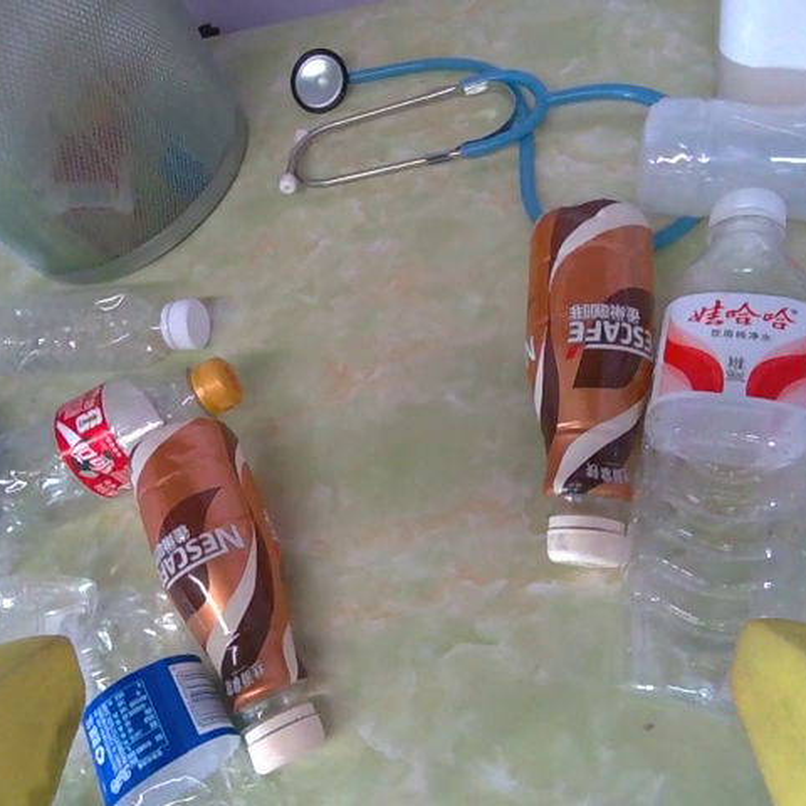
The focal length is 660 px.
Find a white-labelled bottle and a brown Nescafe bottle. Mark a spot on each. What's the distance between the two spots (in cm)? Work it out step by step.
White-labelled bottle: pixel (726, 496), depth ≈ 25.8 cm
Brown Nescafe bottle: pixel (591, 251), depth ≈ 29.1 cm
Offset in the image plane ≈ 11.4 cm
Depth offset = 29.1 − 25.8 = 3.3 cm
Total distance = √(offset in the image plane² + depth offset²) = √(11.4² + 3.3²) = 11.9 cm
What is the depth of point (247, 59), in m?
0.57
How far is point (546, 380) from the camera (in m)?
0.29
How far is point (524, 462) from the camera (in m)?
0.32
